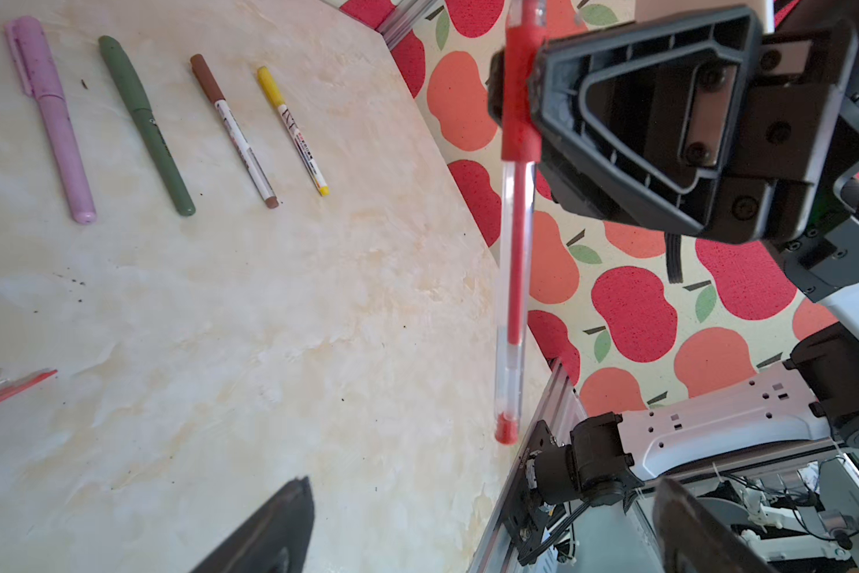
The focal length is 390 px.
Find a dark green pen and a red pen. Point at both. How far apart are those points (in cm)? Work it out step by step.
Dark green pen: at (122, 71), depth ~ 29.2 cm
Red pen: at (527, 33), depth ~ 9.1 cm
Gap across the image ~ 29.4 cm
Depth gap = 29.2 - 9.1 = 20.1 cm
Total distance = sqrt(gap across the image**2 + depth gap**2) = sqrt(29.4**2 + 20.1**2) = 35.6 cm
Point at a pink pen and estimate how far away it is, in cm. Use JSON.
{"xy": [26, 38], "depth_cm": 24.9}
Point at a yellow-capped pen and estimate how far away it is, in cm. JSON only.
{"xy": [268, 86], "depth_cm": 42.0}
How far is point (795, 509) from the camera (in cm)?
73.5
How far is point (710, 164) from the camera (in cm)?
12.5
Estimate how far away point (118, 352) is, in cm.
23.1
